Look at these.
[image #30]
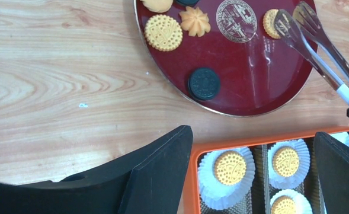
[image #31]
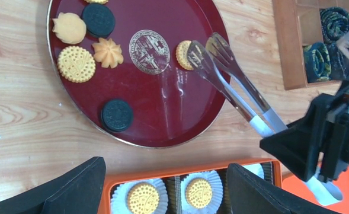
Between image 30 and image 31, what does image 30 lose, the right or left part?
right
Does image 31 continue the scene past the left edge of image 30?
no
